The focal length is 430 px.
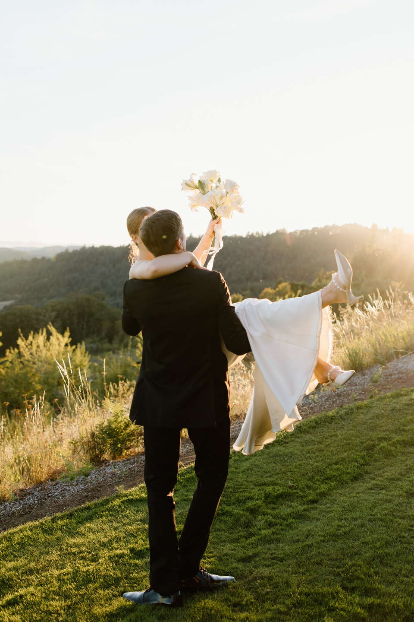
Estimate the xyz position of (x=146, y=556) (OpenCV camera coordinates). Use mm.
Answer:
(-410, 1654, 2881)

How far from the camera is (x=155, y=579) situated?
218 centimetres

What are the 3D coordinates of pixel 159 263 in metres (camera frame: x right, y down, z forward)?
(-0.22, -0.23, 2.02)

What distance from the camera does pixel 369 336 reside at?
7.40m

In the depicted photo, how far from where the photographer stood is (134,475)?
4492 millimetres

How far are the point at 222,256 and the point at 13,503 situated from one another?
51.1 metres

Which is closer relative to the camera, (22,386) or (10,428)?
(10,428)

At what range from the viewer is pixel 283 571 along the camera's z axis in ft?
8.18

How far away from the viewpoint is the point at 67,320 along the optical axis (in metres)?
39.2

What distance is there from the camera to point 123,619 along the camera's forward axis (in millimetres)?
2217

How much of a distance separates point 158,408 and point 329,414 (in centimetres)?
343

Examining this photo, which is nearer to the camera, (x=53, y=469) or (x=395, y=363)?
(x=53, y=469)

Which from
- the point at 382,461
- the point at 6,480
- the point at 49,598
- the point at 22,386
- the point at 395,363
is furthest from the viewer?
the point at 22,386

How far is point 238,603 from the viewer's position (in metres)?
2.26

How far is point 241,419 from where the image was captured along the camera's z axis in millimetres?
5660

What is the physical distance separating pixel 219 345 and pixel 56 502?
120 inches

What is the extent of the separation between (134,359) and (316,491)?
15.0 m

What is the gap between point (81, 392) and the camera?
8.18 meters

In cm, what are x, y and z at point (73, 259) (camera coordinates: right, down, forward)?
(-2046, -783, 6531)

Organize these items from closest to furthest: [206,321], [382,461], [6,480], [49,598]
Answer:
[206,321] < [49,598] < [382,461] < [6,480]

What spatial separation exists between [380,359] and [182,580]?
214 inches

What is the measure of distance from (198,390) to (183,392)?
73 millimetres

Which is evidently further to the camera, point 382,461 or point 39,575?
point 382,461
